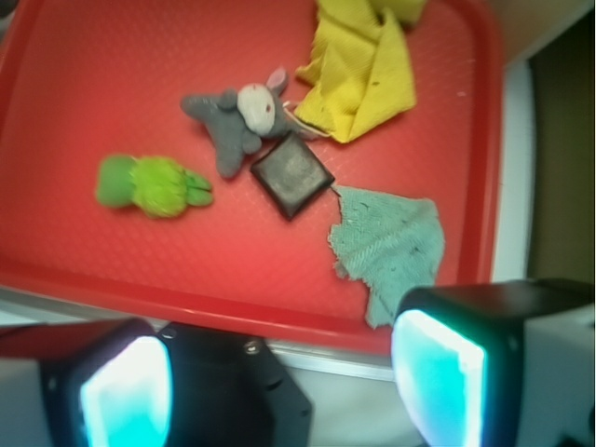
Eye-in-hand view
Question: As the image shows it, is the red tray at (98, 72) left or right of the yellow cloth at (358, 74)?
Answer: Left

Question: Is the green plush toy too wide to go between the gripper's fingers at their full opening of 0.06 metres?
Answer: Nope

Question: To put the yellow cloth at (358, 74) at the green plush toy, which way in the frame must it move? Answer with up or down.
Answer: Down

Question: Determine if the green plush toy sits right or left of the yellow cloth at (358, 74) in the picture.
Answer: Left

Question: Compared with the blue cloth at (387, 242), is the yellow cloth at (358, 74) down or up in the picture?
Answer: Up

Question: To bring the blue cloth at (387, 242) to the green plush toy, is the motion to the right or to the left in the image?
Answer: Left

